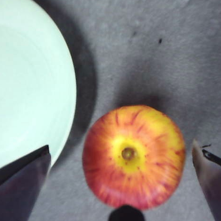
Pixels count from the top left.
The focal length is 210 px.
Homework: in the wrist camera image, how far above or below the gripper axis is the plate at (10, 86)? A rough figure will do. 2 centimetres up.
How far ahead along the tool axis is the plate at (10, 86) from the TCP? A rough figure will do. 8 centimetres.
Left or right of the gripper: the plate at (10, 86)? Left.
